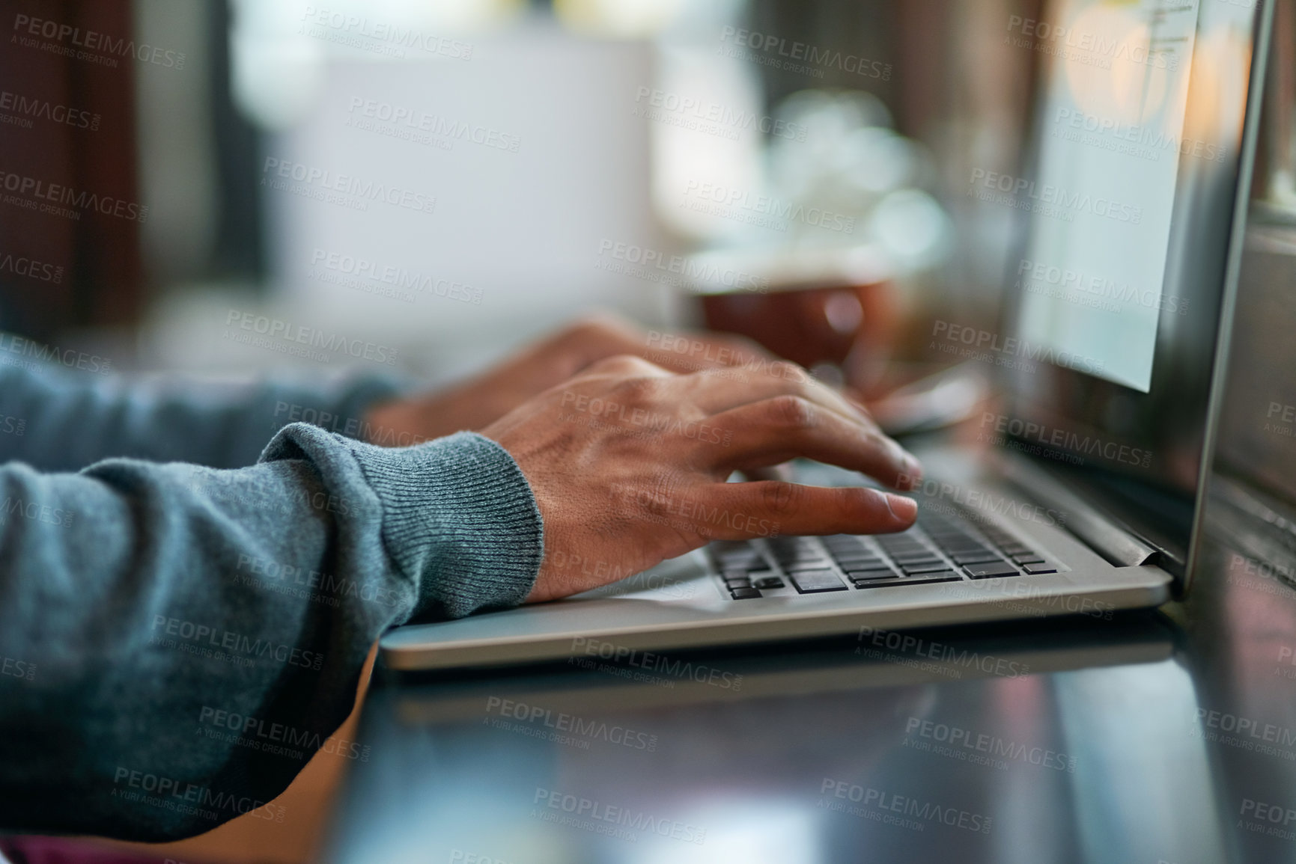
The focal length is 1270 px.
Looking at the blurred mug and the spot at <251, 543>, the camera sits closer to the spot at <251, 543>.
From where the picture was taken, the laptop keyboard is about 405 millimeters away.
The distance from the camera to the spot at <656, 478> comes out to 412 millimeters.
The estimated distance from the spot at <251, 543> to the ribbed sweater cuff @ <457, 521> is 59 millimeters.
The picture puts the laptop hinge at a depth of 441 millimeters.
